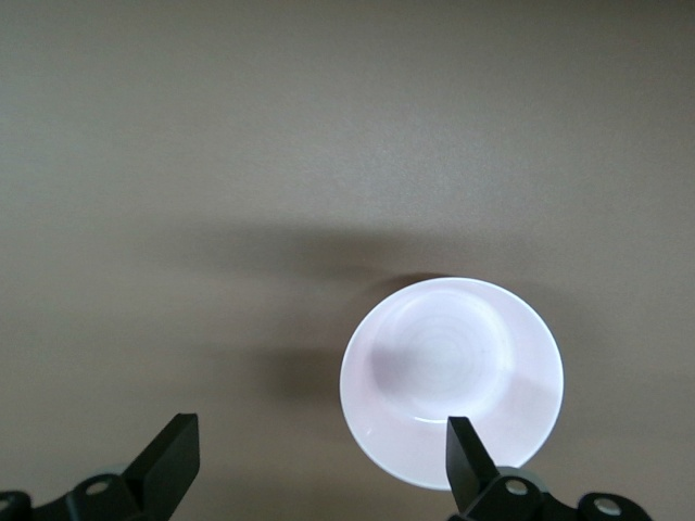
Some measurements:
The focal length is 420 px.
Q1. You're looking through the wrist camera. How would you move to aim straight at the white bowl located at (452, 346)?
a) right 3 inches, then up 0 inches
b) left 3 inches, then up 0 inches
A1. a) right 3 inches, then up 0 inches

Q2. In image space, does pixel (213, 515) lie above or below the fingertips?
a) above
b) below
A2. b) below

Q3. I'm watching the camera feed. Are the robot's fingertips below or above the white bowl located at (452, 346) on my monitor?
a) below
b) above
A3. a) below

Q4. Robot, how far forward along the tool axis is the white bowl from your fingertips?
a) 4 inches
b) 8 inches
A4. a) 4 inches

